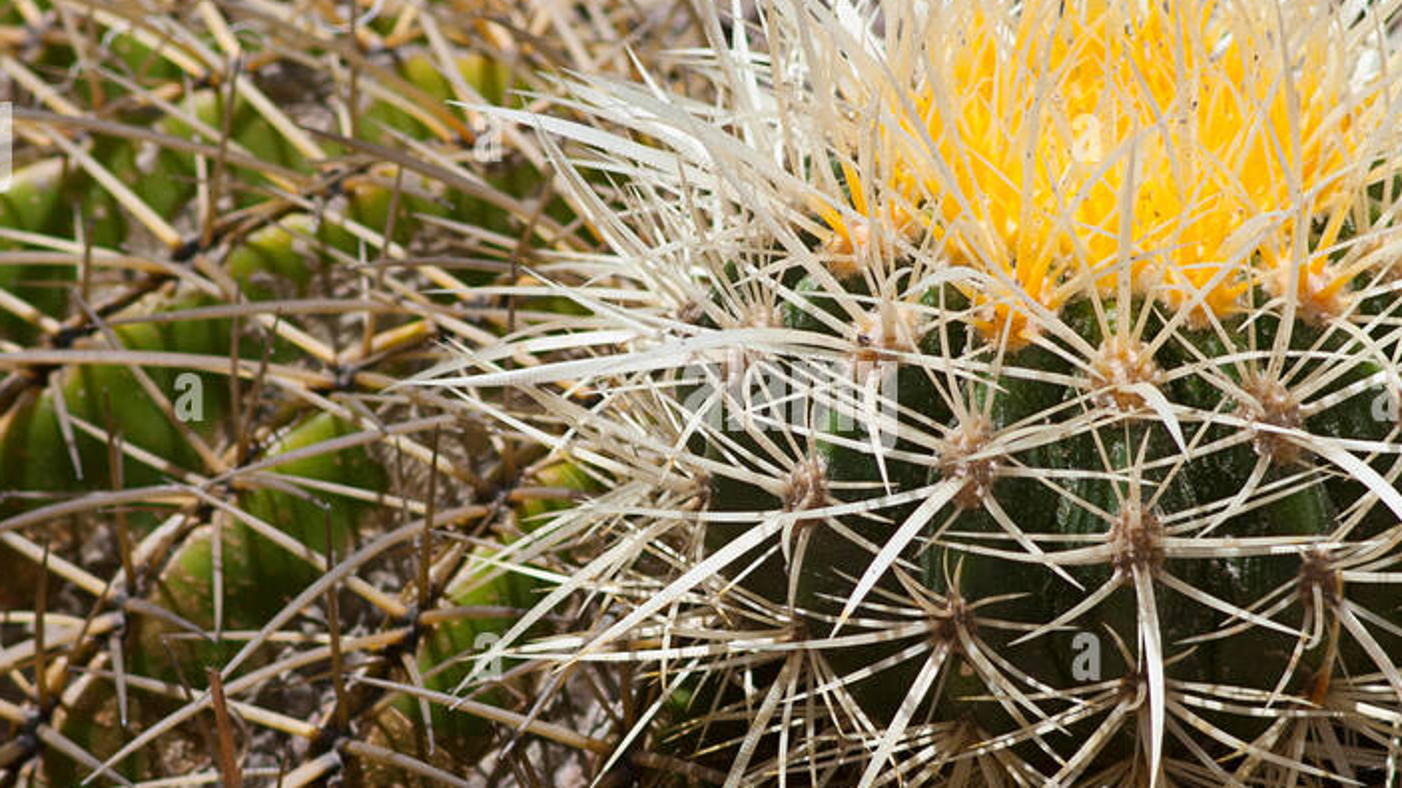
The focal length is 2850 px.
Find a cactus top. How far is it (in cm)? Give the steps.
Location: (1117, 140)
Edge pixels: (874, 134), (1357, 144)
Size in the image = sqrt((1357 - 874)**2 + (144 - 134)**2) = 483 px
True size ~ 6.4 cm
Depth = focal length * true size / size in the image = 2850 * 6.4 / 483 = 37.8 cm
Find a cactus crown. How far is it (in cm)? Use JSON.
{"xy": [1089, 378], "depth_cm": 36.0}
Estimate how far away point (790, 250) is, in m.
0.37
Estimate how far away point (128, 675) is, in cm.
44.3
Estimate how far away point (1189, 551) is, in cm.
35.5
